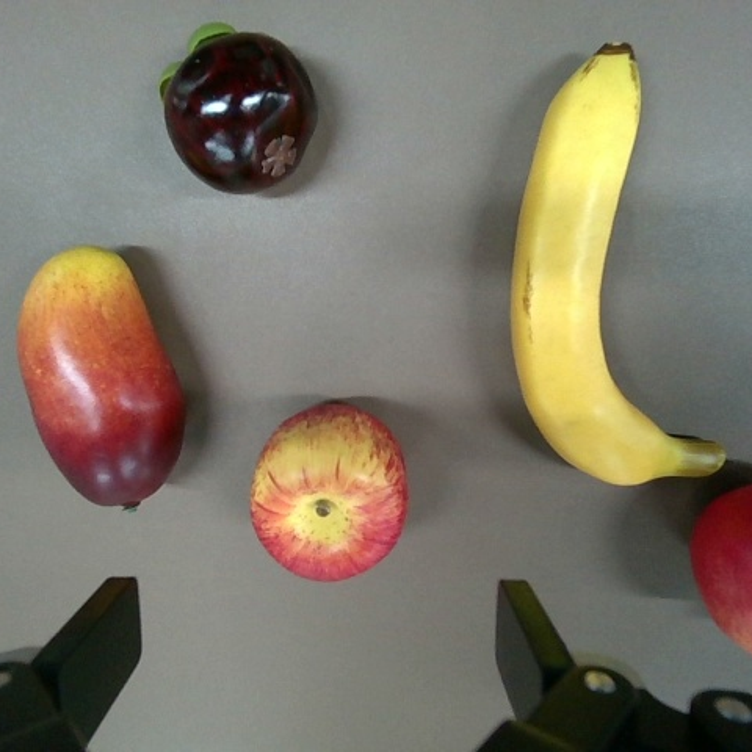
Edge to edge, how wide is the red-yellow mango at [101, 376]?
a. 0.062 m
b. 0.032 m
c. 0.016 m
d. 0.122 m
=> a. 0.062 m
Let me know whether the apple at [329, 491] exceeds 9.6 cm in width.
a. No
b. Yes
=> a. No
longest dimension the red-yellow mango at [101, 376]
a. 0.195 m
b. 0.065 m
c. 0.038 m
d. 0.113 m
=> d. 0.113 m
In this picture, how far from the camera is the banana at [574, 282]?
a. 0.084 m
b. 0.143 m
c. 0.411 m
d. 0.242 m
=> d. 0.242 m
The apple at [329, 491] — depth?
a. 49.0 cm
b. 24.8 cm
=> b. 24.8 cm
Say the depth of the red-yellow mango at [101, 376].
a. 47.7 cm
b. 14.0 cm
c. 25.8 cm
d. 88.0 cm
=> c. 25.8 cm
